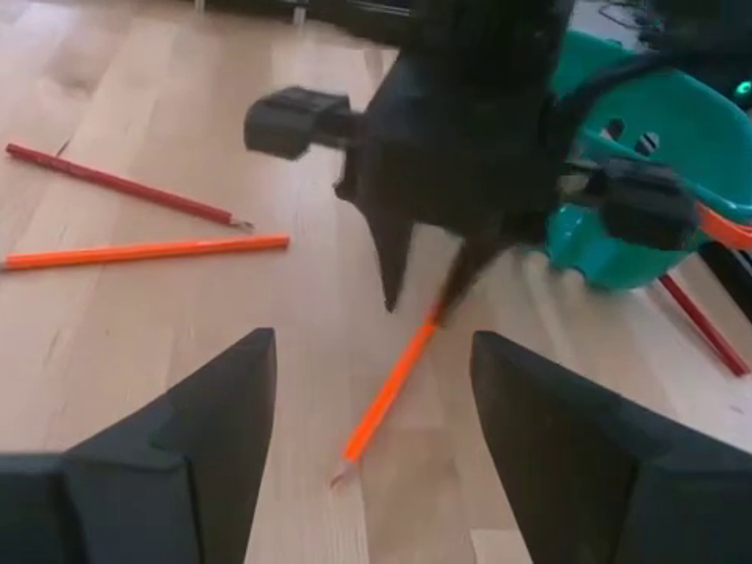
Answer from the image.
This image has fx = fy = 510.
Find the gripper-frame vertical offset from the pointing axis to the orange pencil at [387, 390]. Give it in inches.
down: 4

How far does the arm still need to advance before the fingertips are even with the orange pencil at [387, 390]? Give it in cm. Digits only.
13

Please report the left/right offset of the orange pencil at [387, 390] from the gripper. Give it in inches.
right: 1

